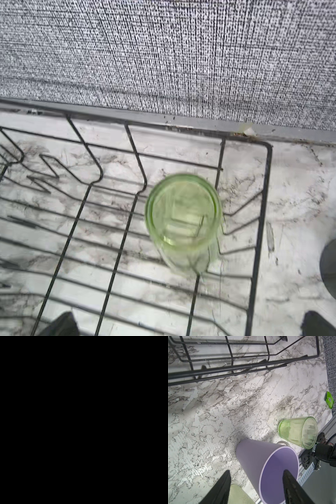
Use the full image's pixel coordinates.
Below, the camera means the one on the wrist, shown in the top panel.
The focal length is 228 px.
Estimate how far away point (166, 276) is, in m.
0.316
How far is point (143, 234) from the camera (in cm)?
33.7
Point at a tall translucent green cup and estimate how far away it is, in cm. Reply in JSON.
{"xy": [183, 215], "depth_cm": 17.3}
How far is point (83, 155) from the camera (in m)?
0.385
